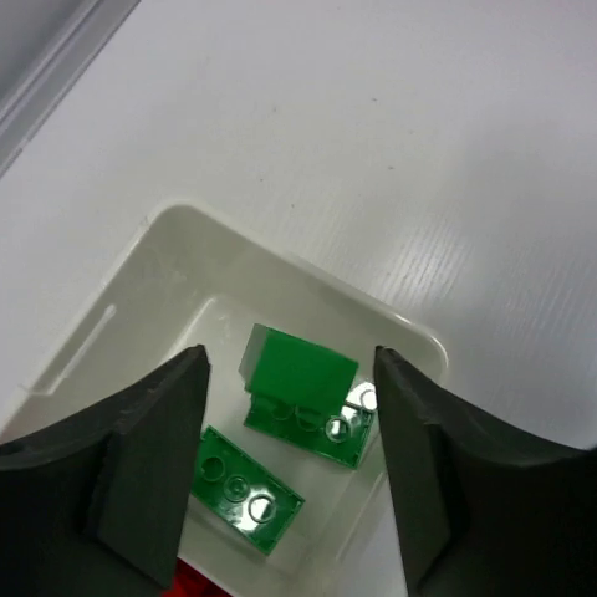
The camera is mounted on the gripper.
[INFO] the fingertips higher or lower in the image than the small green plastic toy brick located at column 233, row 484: higher
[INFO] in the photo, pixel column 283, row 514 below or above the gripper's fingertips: below
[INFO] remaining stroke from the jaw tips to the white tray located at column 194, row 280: 10cm
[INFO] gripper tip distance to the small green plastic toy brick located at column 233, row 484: 13cm
